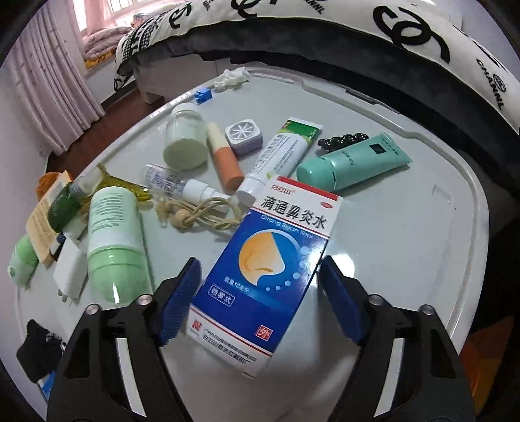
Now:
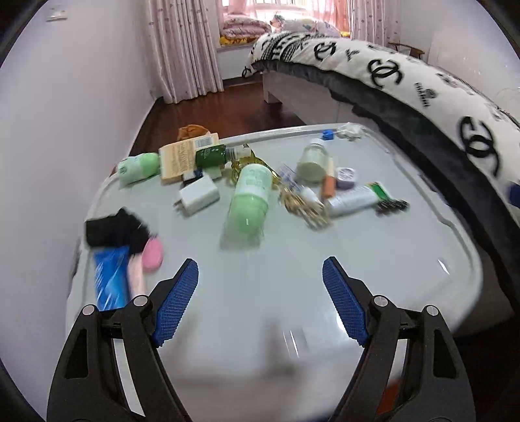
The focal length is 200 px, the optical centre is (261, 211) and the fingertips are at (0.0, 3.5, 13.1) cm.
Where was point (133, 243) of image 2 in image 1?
[52, 361]
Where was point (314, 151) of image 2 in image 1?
[177, 123]
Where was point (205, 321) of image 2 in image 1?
out of view
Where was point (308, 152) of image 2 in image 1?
[170, 129]
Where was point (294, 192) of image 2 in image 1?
[175, 198]
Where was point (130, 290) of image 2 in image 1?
out of view
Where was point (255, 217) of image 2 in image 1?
[126, 276]
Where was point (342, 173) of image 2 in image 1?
[234, 132]
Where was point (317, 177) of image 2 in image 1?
[199, 158]
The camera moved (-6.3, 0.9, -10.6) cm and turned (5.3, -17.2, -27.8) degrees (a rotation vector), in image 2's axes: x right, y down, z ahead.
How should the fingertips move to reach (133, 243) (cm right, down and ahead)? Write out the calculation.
Match in image 1: (52, 361)
Lens distortion: too large to triangulate
Depth: about 22.9 cm
Right of the camera: about -17.4 cm
Down from the camera: about 4.4 cm
Offset = (right, down, depth) - fingertips = (-17.4, 4.4, 22.9) - (0.0, 3.5, 13.1) = (-17.4, 0.9, 9.8) cm
If I closed now, would that point be between the fingertips? no
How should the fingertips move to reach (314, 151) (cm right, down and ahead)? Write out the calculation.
Match in image 1: (177, 123)
Lens distortion: too large to triangulate
Depth: about 28.6 cm
Right of the camera: about 7.9 cm
Down from the camera: about -9.0 cm
Offset = (right, down, depth) - fingertips = (7.9, -9.0, 28.6) - (0.0, 3.5, 13.1) = (7.9, -12.5, 15.5) cm
If I closed now, would that point be between the fingertips? no
